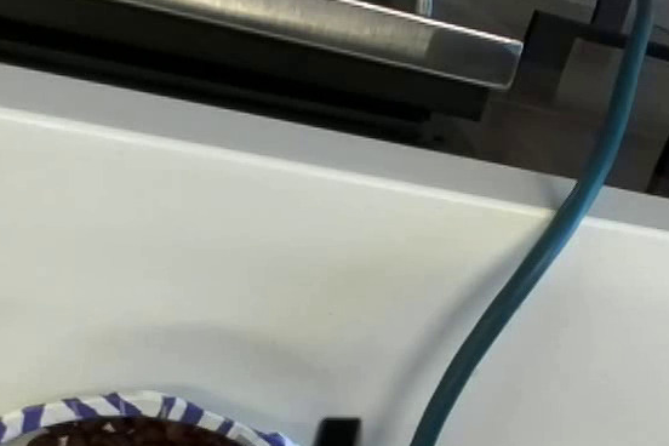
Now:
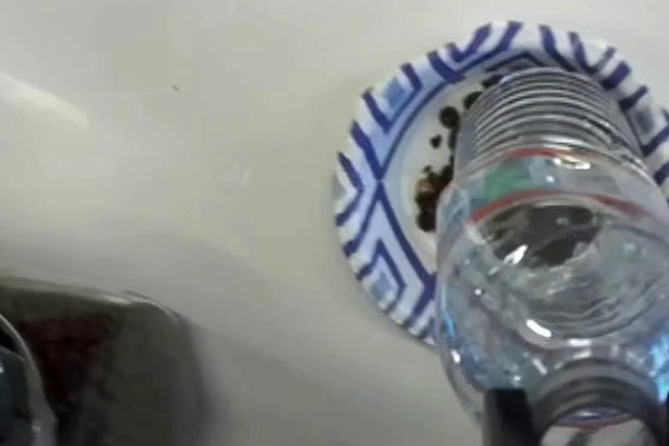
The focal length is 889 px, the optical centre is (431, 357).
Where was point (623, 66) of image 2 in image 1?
[191, 409]
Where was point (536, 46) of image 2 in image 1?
[72, 418]
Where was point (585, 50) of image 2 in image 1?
[137, 407]
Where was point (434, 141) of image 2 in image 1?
out of view
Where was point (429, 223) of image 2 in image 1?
out of view
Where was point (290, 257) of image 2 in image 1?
out of view
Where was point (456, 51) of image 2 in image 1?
out of view
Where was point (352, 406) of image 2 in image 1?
out of view
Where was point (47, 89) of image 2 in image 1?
out of view
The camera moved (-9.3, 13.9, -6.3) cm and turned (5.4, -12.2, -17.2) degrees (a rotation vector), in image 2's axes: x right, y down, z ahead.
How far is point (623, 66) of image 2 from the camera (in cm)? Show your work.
Match in image 1: (191, 409)
Lens distortion: small
Without the rotation = (191, 409) rotated by (-5.4, 12.2, 17.2) degrees = (366, 446)
Disparity in y = 446 - 66 = 380 px
Pixels from centre = 446 - 357 = 89 px
Depth = (focal length · move down - pixels from centre · move ahead) / disparity = (889 · 13.9 - 89 · (-6.3)) / 380 = (12357.1 - (-560.7)) / 380 = 12917.8 / 380 = 34.0 cm
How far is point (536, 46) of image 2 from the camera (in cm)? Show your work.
Match in image 1: (72, 418)
Lens distortion: small
Without the rotation = (72, 418) rotated by (-5.4, 12.2, 17.2) degrees = (260, 420)
Disparity in y = 420 - 46 = 374 px
Pixels from centre = 420 - 357 = 63 px
Depth = (focal length · move down - pixels from centre · move ahead) / disparity = (889 · 13.9 - 63 · (-6.3)) / 374 = (12357.1 - (-396.9)) / 374 = 12754 / 374 = 34.1 cm
